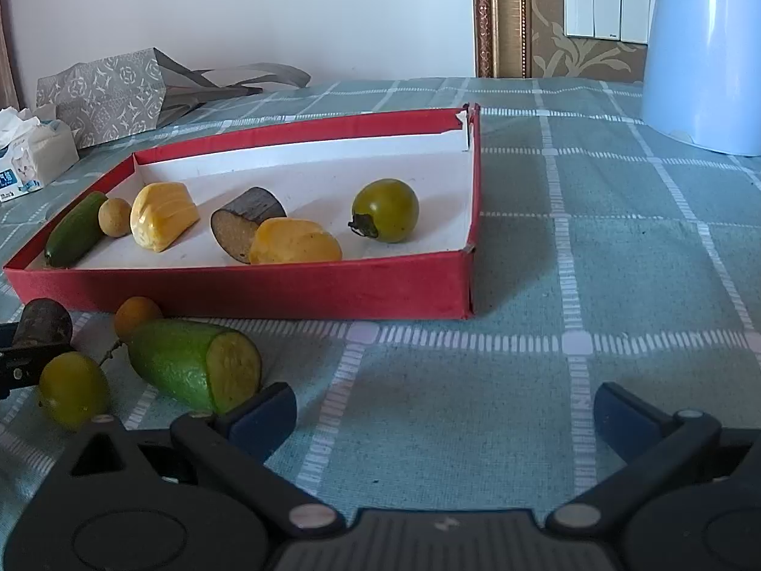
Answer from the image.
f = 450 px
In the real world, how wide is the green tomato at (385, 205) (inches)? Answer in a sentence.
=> The breadth of the green tomato at (385, 205) is about 1.4 in.
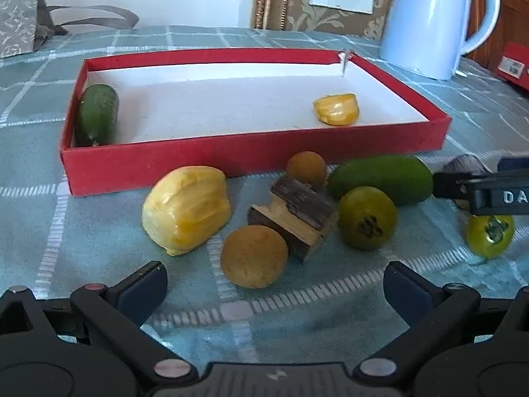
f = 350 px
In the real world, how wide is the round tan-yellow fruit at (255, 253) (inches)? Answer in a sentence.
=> The breadth of the round tan-yellow fruit at (255, 253) is about 1.2 in.
